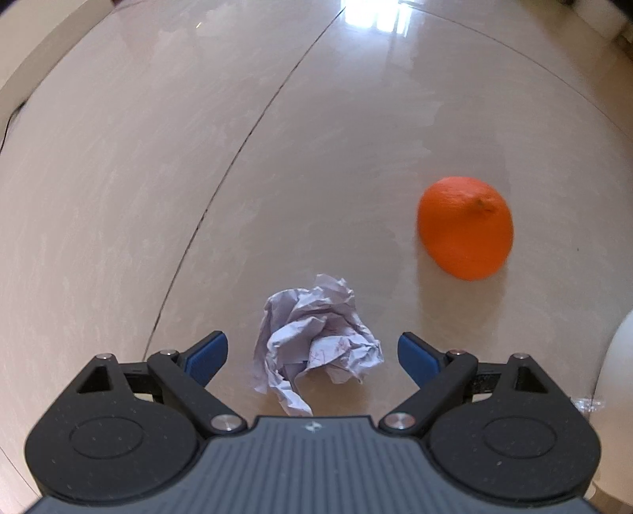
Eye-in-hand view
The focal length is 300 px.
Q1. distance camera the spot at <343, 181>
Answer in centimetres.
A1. 21.0 centimetres

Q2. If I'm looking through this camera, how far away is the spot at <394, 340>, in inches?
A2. 7.1 inches

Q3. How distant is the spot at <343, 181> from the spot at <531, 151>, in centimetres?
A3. 18.3 centimetres

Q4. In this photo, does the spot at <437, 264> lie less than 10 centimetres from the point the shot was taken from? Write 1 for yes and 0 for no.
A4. 0

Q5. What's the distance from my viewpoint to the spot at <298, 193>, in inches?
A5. 8.3 inches

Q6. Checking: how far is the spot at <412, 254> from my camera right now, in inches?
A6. 7.5 inches

